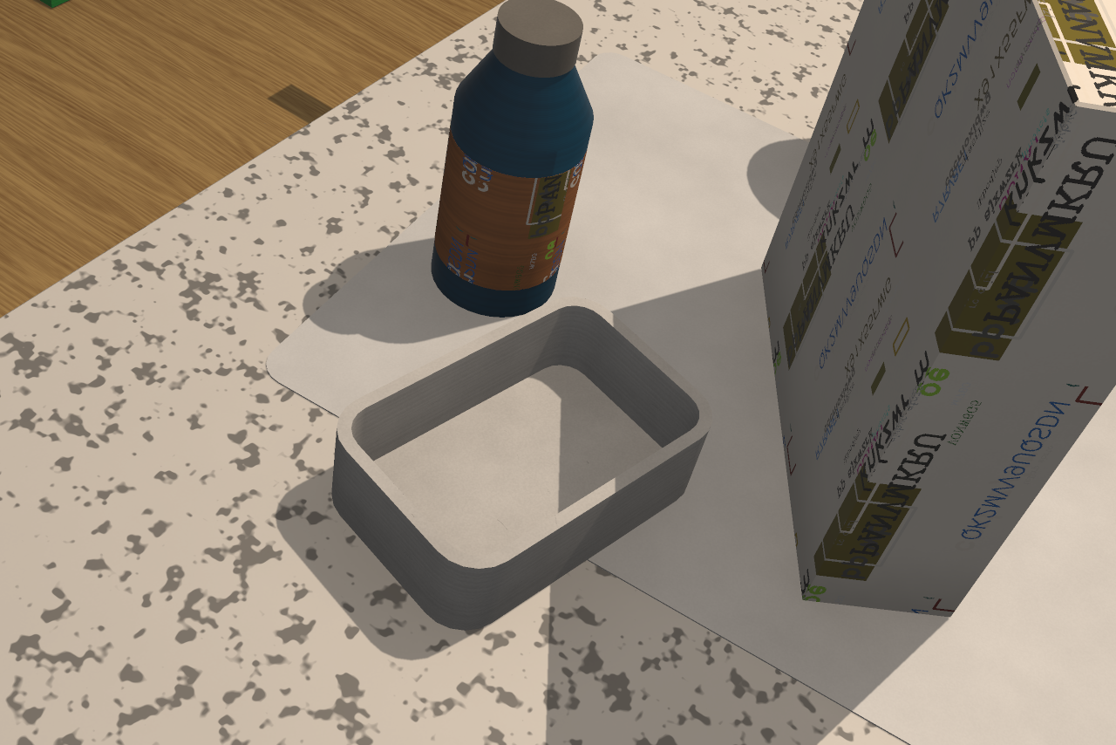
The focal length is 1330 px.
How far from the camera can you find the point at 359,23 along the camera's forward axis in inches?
67.43

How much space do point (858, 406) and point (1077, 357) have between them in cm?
7.8

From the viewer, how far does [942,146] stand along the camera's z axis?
15.24 inches

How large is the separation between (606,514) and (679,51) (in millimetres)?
324

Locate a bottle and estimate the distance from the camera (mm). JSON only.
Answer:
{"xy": [513, 164], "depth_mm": 473}

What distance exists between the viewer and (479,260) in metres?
0.509

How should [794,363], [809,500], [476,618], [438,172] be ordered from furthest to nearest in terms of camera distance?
[438,172], [794,363], [809,500], [476,618]

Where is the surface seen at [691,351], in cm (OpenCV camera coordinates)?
(5.4, -0.9, 53.5)

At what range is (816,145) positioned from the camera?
0.517 metres

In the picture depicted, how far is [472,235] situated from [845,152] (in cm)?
14.0

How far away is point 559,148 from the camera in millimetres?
472

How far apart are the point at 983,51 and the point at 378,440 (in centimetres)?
23.1

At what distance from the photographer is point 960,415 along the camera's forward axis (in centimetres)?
38.9

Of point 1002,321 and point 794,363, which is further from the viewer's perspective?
point 794,363

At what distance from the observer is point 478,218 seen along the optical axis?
0.495 metres

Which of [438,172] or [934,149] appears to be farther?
[438,172]

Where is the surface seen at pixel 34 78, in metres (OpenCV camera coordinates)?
(-0.600, -0.337, 1.528)

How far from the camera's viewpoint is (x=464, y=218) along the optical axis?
1.638 feet
